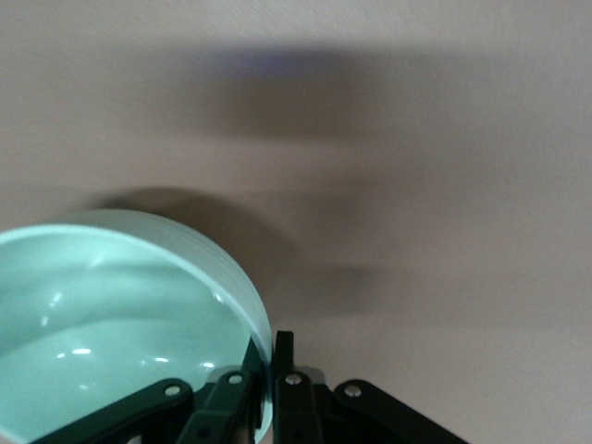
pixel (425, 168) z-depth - 15.5 cm
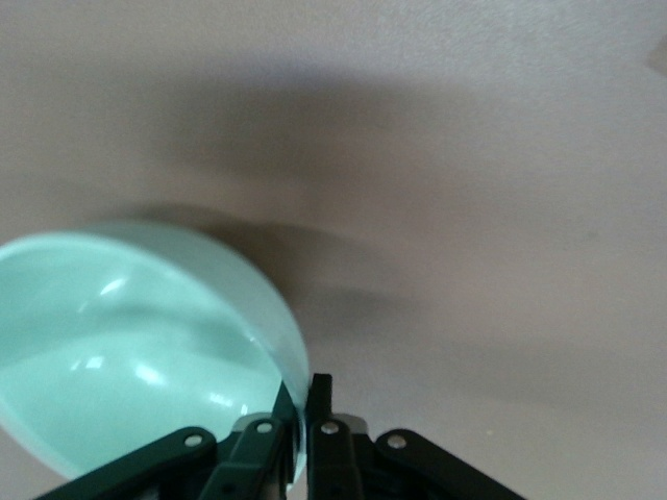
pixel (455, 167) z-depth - 15.8 cm
